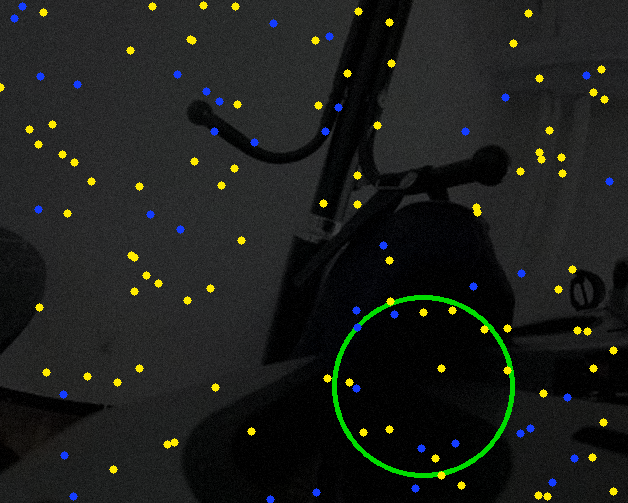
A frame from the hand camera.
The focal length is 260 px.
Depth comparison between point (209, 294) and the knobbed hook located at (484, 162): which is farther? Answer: point (209, 294)
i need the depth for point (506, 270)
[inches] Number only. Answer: 46.6
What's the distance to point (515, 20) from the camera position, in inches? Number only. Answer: 43.3
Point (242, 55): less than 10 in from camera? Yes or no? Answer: no
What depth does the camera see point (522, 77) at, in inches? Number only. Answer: 40.9
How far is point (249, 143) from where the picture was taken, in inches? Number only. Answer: 8.1
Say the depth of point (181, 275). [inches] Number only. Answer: 31.1
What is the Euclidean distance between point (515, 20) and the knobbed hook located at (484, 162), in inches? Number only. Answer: 87.9
